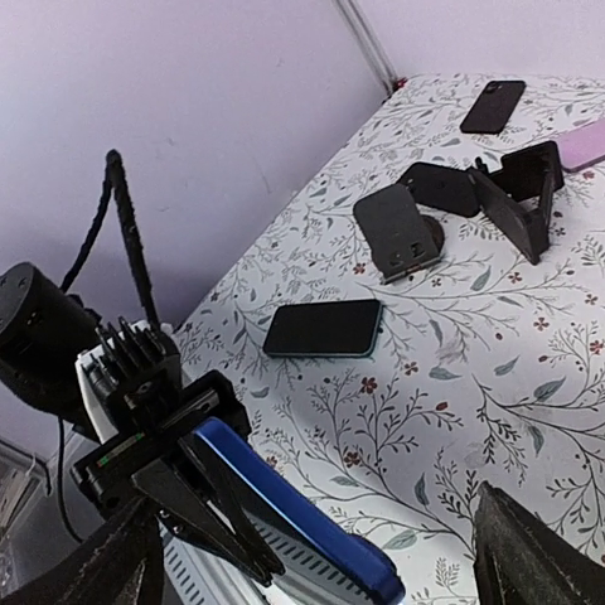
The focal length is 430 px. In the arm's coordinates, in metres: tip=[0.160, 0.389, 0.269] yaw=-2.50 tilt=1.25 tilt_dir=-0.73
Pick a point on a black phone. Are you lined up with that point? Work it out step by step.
Black phone: at (339, 328)
Going straight down, the gripper lands at: (316, 519)
Gap right in the picture ≈ -0.109 m (measured in the arm's xy plane; from this camera angle, the point appears right of the landing spot)
Gap up in the picture ≈ 0.277 m
Picture right, in the arm's axes = (cos(yaw), sin(yaw)) = (cos(-2.50), sin(-2.50)) = (-0.801, -0.598)
Picture up, in the arm's axes = (-sin(yaw), cos(yaw)) = (0.598, -0.801)
Move = gap right * picture right + gap up * picture up = -0.109 * (-0.801, -0.598) + 0.277 * (0.598, -0.801) = (0.253, -0.157) m
New position = tip + move = (0.160, 0.389) + (0.253, -0.157) = (0.413, 0.232) m
Length of the move = sqrt(0.253^2 + (-0.157)^2) = 0.298 m
Lined up (within 0.02 m)? 0.298 >= 0.02, so no
